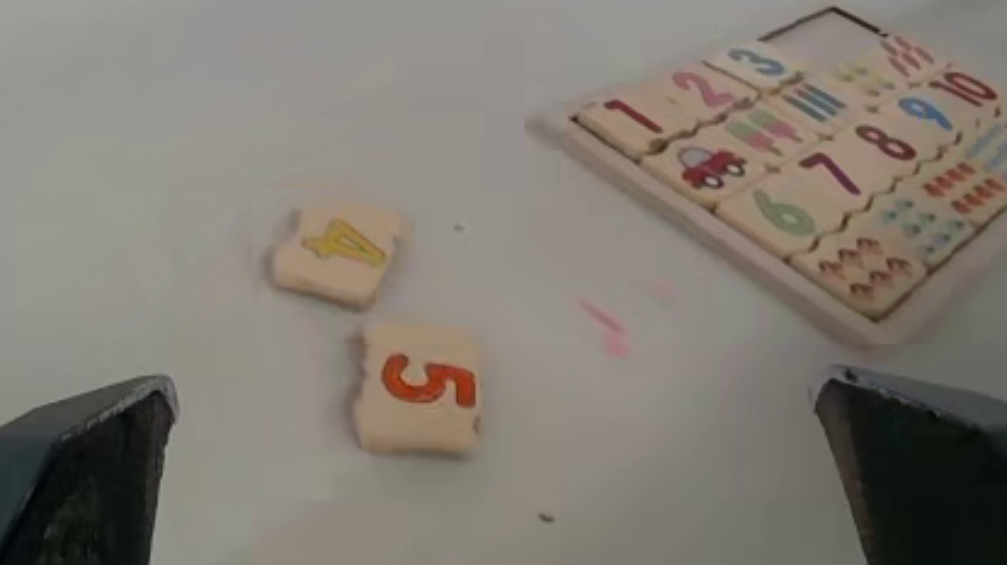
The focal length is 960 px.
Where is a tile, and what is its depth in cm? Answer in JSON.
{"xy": [420, 372], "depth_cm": 21.8}
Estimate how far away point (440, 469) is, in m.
0.204
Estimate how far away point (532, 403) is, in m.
0.222
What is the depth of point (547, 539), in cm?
19.6
